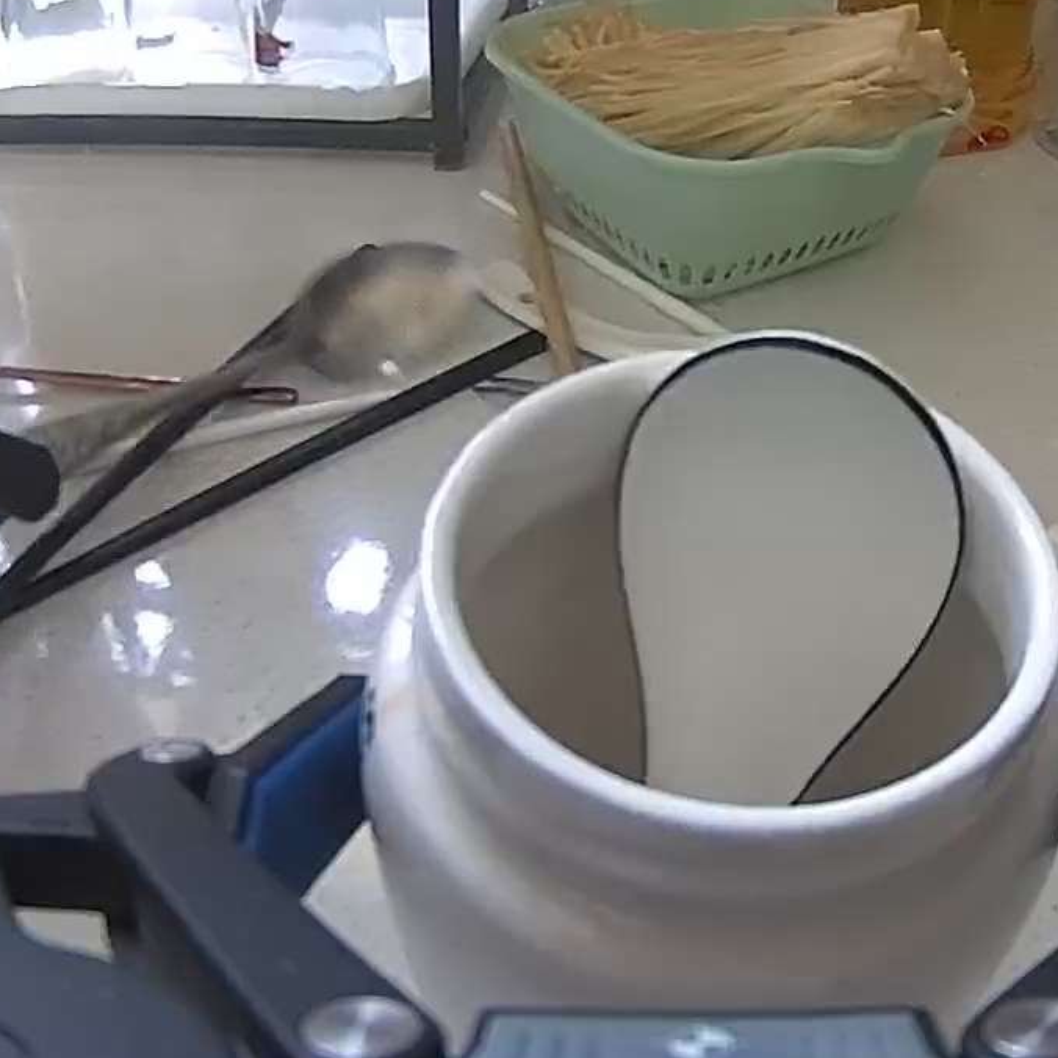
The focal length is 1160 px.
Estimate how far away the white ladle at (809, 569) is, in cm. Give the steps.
Actual size ≈ 3.8 cm
Edges: (620, 569), (958, 569)
Size in the image = 958 - 620 = 338 px
Depth = focal length × actual size / size in the image = 1160 × 3.8 / 338 = 13.0 cm
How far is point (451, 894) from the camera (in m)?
0.095
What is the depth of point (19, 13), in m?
0.466
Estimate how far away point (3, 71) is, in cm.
46.2
